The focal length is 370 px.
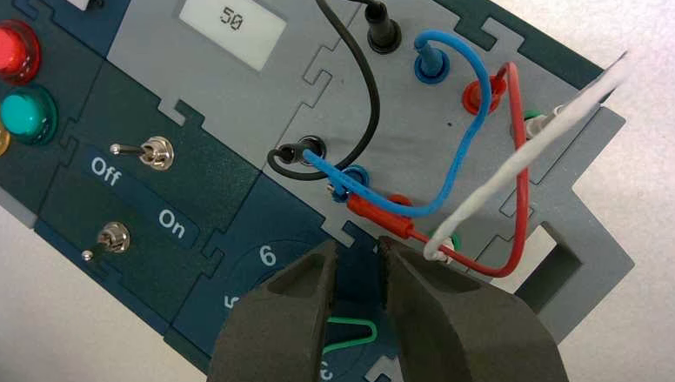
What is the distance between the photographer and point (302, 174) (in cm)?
17.1

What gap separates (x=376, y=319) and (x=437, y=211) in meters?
0.06

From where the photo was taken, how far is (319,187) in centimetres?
17.3

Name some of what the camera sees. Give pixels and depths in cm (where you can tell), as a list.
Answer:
- display [232,17]: 17.1 cm
- green knob [335,334]: 17.8 cm
- red wire [519,195]

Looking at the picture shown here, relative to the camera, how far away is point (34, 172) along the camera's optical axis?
0.21m

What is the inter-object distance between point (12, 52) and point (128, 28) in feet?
0.22

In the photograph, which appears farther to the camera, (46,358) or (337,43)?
(46,358)

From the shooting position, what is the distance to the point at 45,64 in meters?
0.20

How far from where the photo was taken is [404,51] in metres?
0.15

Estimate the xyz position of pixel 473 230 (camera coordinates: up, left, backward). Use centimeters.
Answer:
(-1.7, -5.9, -15.9)

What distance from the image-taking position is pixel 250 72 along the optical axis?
17.3 cm

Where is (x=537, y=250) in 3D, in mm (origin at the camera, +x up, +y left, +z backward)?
(-35, -120, -220)

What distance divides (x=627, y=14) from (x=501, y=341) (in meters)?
0.23

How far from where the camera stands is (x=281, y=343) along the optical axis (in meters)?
0.07

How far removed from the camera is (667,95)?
210 millimetres

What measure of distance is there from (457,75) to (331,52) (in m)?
0.06

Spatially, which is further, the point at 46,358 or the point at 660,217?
the point at 46,358

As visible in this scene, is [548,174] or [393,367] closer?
[548,174]
